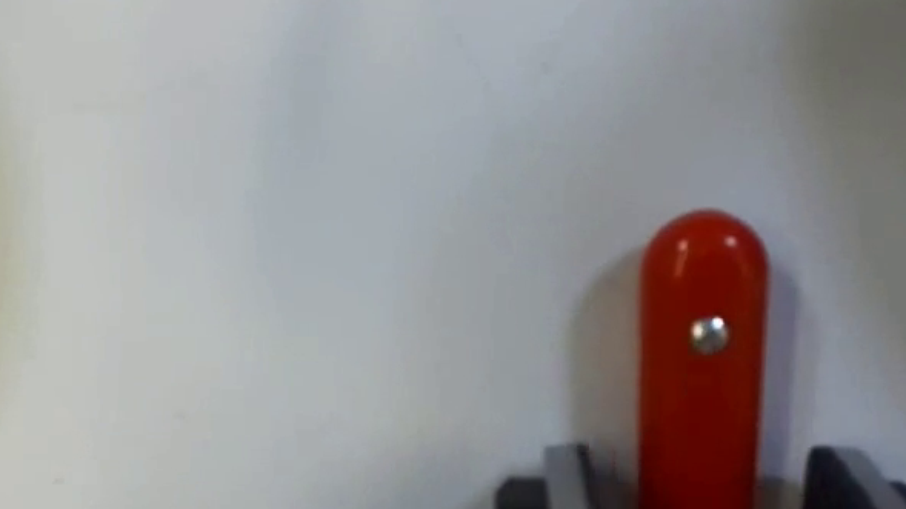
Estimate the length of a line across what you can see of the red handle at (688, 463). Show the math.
Real span: about 1.7 cm
Opposite edges: (640, 463), (756, 465)
Span in the image = sqrt((756 - 640)^2 + (465 - 463)^2) = 116 px
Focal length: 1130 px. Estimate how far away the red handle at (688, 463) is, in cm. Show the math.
Depth = focal length * real span / span in the image = 1130 * 1.7 / 116 = 16.6 cm
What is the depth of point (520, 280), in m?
0.17
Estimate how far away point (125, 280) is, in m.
0.17
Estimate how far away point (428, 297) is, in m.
0.17
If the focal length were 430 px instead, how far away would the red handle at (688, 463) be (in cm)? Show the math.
Depth = focal length * real span / span in the image = 430 * 1.7 / 116 = 6.3 cm
